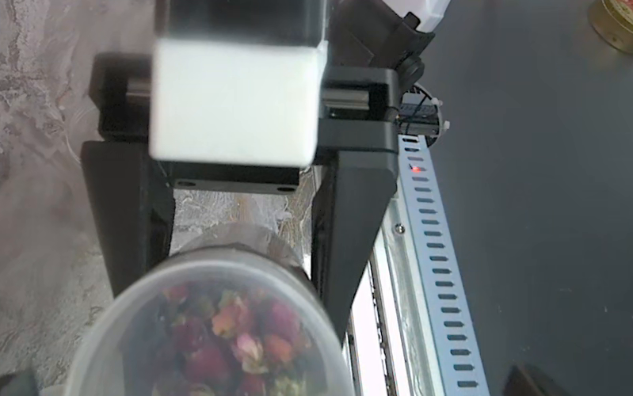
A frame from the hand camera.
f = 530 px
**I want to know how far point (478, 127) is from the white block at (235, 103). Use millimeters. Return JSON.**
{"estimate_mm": 562}

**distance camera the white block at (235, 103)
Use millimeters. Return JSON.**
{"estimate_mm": 91}

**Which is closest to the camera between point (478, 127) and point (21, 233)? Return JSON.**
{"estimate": "point (21, 233)"}

